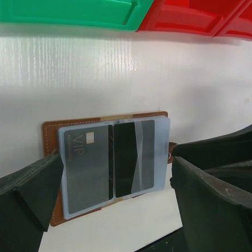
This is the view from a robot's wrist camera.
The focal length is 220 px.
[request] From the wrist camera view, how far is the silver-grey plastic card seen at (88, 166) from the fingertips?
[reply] 79 millimetres
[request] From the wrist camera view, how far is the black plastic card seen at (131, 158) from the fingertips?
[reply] 102 millimetres
